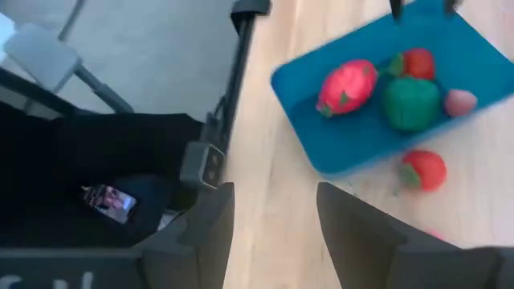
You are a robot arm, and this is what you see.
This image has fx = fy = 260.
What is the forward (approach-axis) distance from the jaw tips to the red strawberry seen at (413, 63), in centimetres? Approximately 18.5 centimetres.
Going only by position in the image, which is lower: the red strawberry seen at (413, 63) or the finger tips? The finger tips.
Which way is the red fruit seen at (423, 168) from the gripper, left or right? Right.
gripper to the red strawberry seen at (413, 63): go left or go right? Right.
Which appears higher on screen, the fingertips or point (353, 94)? Point (353, 94).
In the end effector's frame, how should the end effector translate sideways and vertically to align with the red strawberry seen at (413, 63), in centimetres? Right 15.2 centimetres, up 4.2 centimetres.
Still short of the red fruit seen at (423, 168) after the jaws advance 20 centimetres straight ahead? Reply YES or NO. NO.
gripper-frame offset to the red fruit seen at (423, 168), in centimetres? Right 14.2 centimetres, down 4.5 centimetres, forward 11.7 centimetres.
